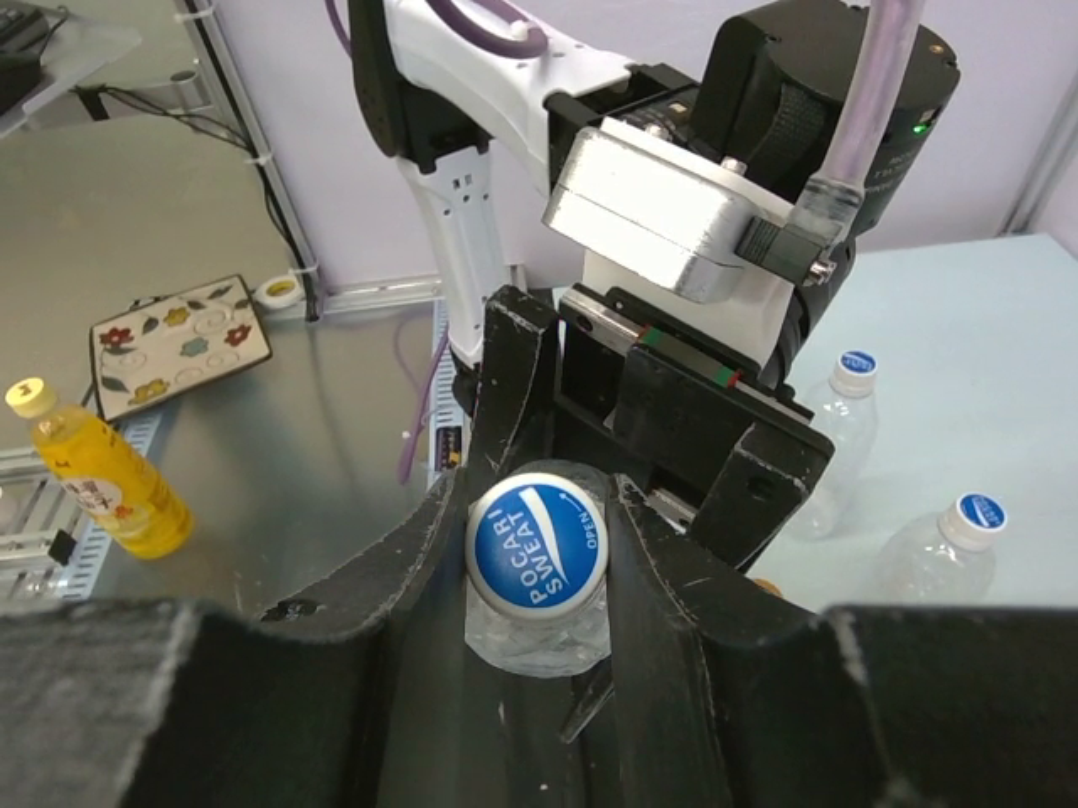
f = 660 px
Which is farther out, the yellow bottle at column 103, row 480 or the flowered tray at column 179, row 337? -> I think the flowered tray.
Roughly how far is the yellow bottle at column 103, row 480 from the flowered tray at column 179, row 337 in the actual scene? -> 14 in
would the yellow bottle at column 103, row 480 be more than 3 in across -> no
